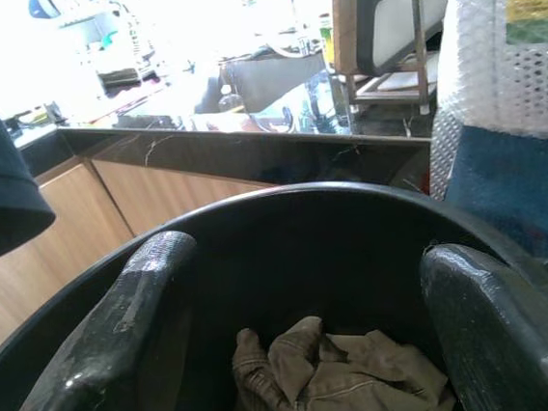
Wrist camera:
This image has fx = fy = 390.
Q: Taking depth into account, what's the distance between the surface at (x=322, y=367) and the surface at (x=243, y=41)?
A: roughly 1190 millimetres
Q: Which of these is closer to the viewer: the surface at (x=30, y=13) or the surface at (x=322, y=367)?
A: The surface at (x=322, y=367) sits closer.
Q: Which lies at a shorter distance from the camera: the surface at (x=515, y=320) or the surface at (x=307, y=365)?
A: Pretty sure it's the surface at (x=515, y=320).
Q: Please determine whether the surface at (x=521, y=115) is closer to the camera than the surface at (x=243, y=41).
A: Yep
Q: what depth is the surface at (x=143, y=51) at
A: 1435 millimetres from the camera.
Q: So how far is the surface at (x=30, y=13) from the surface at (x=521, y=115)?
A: roughly 1642 millimetres
